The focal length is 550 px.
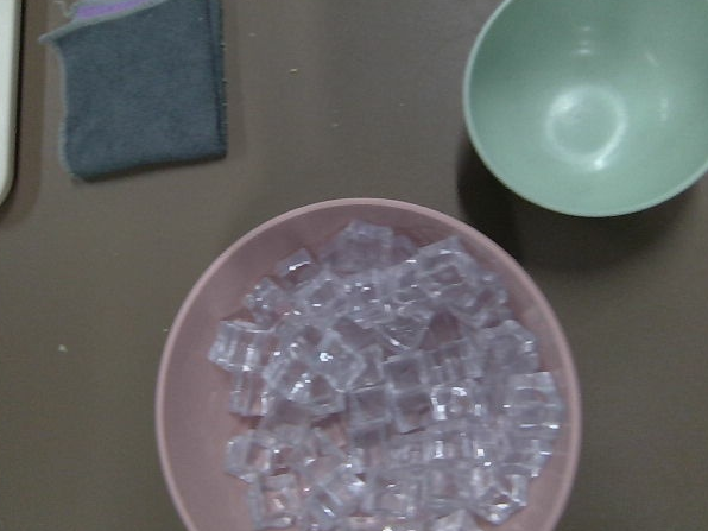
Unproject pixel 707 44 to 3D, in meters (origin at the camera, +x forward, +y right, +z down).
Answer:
(0.277, 0.181, -0.113)

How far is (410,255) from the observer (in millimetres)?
287

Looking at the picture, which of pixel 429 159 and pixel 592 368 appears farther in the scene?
pixel 429 159

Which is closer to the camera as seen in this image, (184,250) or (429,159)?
(429,159)

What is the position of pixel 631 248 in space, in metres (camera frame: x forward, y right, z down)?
(0.320, 0.163, -0.010)

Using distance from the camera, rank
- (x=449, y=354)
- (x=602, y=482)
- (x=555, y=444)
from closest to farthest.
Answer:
(x=555, y=444)
(x=449, y=354)
(x=602, y=482)

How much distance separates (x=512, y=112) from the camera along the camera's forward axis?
324mm

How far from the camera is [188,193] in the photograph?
1.275 feet

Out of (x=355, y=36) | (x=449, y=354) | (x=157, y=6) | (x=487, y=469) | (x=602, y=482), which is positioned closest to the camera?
(x=487, y=469)

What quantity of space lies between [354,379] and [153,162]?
0.704 ft

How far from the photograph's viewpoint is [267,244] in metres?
0.281

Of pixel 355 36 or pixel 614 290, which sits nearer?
pixel 614 290

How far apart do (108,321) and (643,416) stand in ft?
1.165

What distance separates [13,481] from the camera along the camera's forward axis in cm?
40.5

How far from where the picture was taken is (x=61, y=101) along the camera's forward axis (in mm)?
417

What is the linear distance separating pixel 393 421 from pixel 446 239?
10.7 cm

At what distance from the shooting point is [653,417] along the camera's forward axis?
1.019 feet

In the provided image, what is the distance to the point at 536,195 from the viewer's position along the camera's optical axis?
0.957 feet

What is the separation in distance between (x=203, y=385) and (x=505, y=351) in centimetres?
16.2

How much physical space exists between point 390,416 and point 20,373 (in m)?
0.289

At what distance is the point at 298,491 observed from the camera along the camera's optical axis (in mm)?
296

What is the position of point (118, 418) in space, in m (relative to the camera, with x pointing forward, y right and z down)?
(0.390, -0.166, 0.108)

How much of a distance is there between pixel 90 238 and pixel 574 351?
34.0 centimetres
